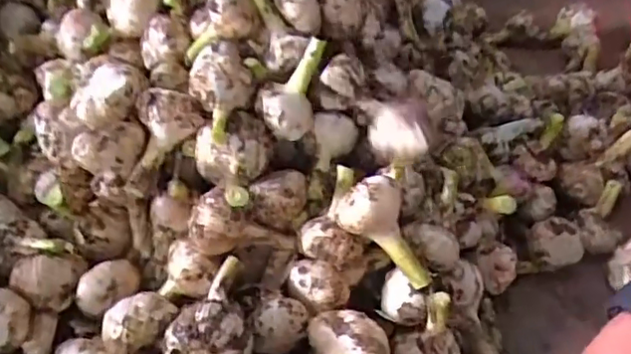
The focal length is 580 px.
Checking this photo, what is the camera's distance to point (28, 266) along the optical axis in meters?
0.450

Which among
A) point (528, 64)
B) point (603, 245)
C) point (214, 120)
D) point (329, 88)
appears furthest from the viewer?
point (528, 64)

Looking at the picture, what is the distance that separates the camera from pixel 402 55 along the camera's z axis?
0.666m

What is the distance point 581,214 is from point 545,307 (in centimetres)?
12.9

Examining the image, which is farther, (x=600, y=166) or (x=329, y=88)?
(x=600, y=166)

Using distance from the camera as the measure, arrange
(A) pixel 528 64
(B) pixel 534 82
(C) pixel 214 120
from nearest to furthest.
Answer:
(C) pixel 214 120, (B) pixel 534 82, (A) pixel 528 64

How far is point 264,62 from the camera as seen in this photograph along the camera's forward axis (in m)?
0.495

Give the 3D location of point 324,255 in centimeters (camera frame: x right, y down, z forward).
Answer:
(0.7, 5.9, 43.9)

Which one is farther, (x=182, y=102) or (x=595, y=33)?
(x=595, y=33)

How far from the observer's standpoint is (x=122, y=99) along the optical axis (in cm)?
45.3

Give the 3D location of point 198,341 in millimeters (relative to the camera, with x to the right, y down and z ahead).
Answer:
(-78, 109, 384)

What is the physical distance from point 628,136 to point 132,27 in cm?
52.0

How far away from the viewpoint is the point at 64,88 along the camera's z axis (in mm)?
509

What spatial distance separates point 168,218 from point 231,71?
0.437 ft

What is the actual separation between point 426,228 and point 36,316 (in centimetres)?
31.4

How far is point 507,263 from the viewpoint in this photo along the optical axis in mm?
514

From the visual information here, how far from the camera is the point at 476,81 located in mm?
689

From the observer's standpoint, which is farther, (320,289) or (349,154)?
(349,154)

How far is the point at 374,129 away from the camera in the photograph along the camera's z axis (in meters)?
0.470

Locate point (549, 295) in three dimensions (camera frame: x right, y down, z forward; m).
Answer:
(0.222, 0.113, 0.549)

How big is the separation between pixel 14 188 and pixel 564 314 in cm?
51.5

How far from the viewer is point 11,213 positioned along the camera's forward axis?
0.503m

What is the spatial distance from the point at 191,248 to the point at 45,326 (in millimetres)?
129
